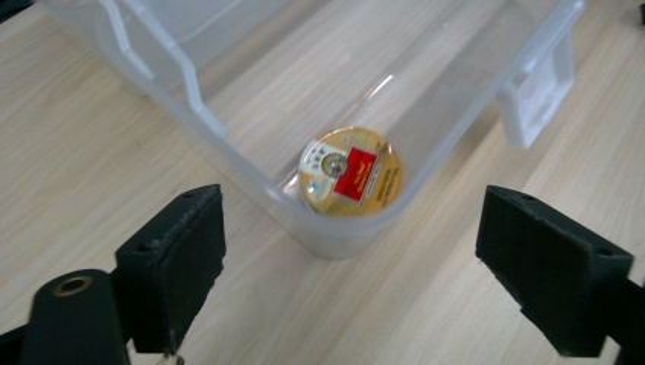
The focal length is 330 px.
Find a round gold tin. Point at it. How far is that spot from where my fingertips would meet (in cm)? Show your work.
Where the fingertips would meet: at (350, 204), depth ≈ 11.4 cm
Round gold tin: at (350, 169), depth ≈ 21.8 cm
Forward = object depth − fingertip depth = 21.8 − 11.4 = 10.4 cm
Right of the fingertips ≈ 0.9 cm
Down from the fingertips ≈ -1.6 cm
Distance = √(forward² + right² + down²) = √(10.4² + 0.9² + (-1.6)²) = 10.6 cm
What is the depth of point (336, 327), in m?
0.207
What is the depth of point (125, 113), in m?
0.268
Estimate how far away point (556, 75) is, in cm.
20.8
